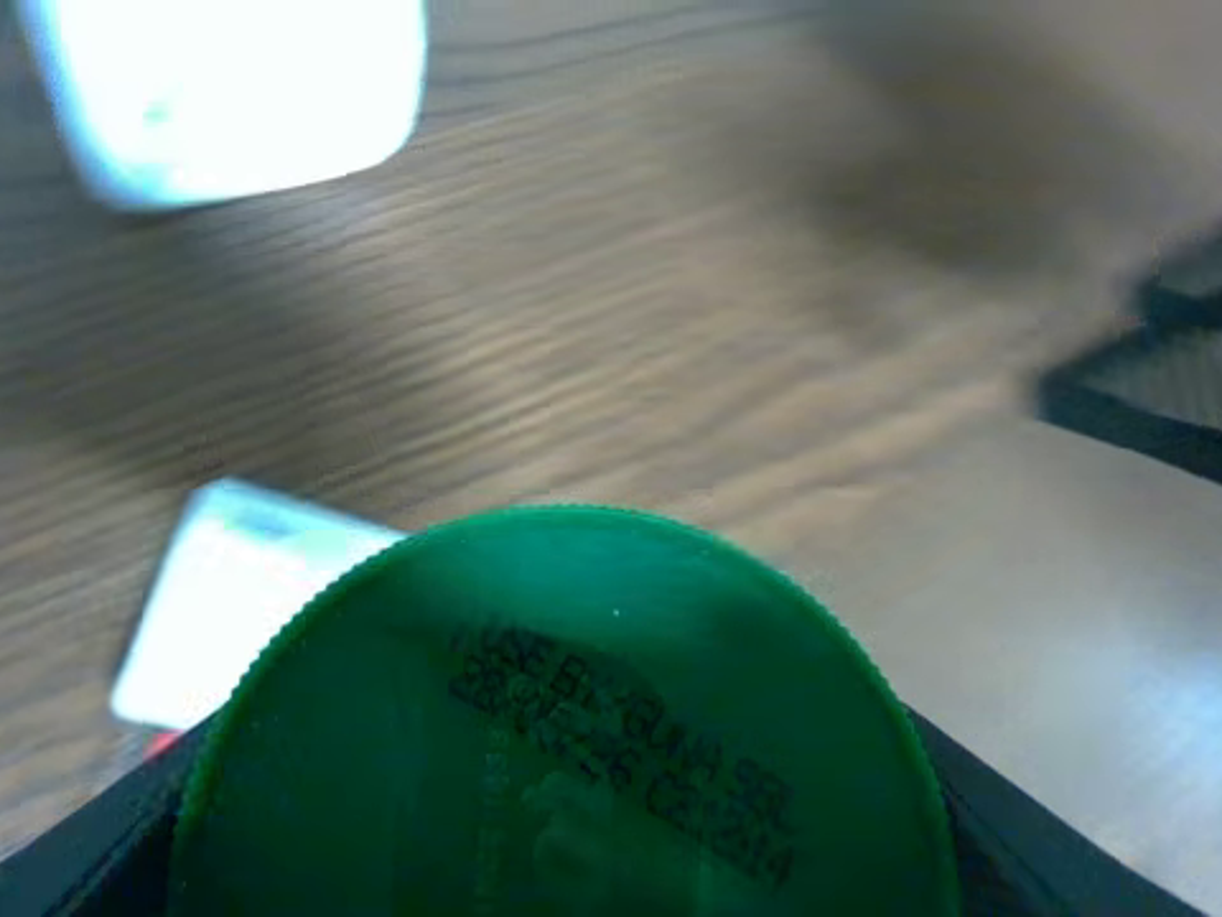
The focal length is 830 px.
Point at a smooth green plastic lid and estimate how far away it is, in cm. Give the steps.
Position in the image: (563, 722)
Edges: (222, 711), (902, 711)
Span in pixels = 902 − 222 = 680 px
Physical span ≈ 5.9 cm
Depth = focal length × physical span ÷ span in pixels = 830 × 5.9 ÷ 680 = 7.2 cm
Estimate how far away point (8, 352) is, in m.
0.225
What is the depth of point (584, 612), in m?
0.075
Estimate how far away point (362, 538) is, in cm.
24.4
